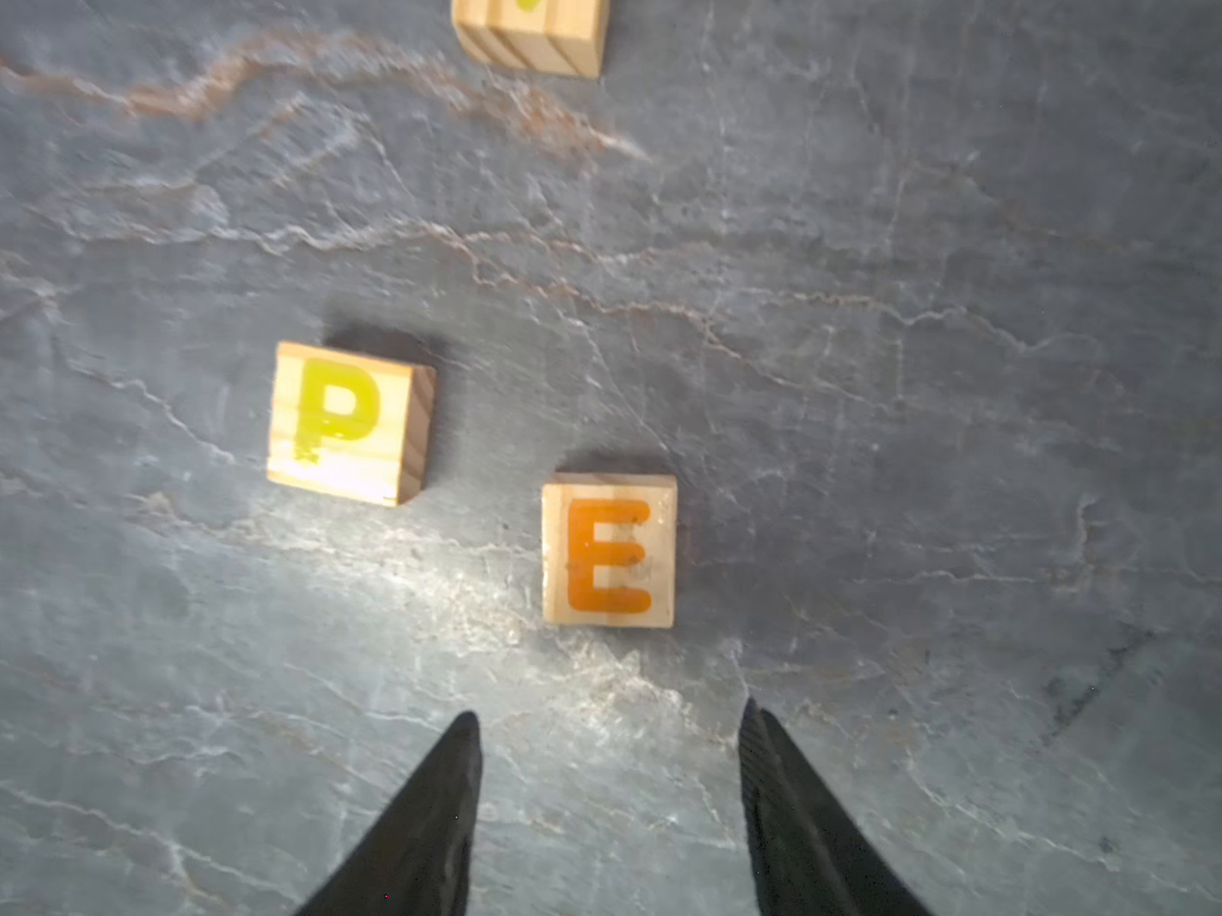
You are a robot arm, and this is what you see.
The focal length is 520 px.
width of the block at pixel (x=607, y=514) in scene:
2.8 cm.
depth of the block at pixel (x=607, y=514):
11.1 cm.
